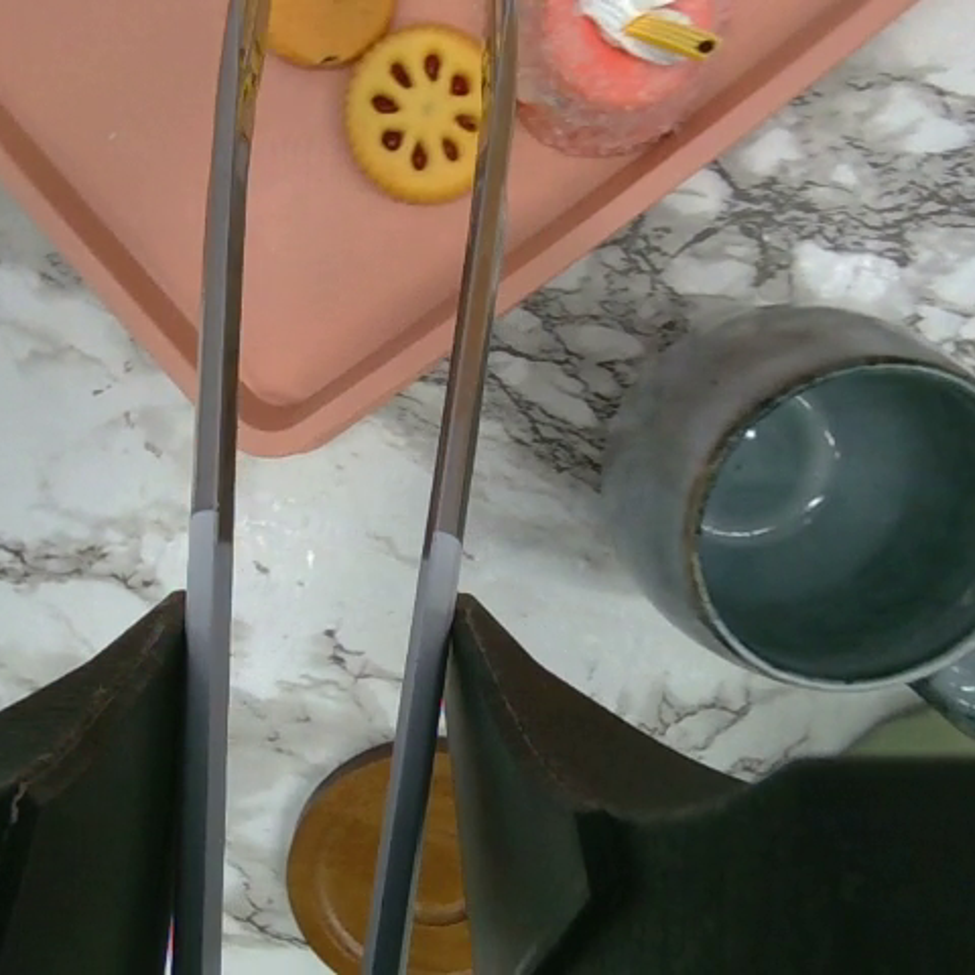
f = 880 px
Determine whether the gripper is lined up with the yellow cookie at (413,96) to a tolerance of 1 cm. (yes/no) no
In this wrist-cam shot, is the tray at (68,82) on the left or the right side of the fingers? Should be left.
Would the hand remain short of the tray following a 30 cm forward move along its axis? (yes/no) no
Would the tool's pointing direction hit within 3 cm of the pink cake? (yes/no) no
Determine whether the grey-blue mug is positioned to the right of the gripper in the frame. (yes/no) yes
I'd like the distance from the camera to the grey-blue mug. 27 cm, roughly.
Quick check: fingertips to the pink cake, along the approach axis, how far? Approx. 13 cm.
